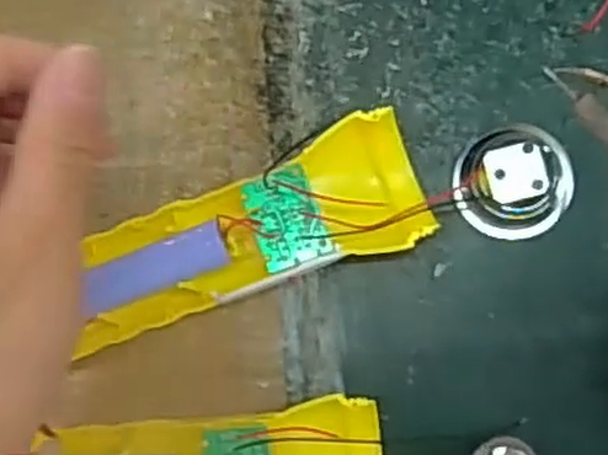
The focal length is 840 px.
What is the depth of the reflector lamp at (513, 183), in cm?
30.8
